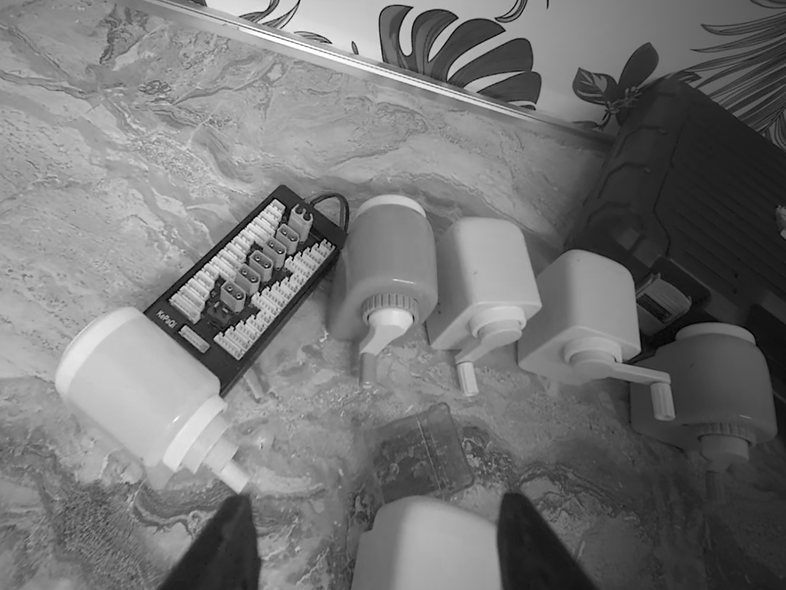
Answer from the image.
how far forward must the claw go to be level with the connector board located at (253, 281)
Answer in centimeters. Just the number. 22.0
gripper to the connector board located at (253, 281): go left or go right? left
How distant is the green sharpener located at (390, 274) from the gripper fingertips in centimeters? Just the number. 19.9
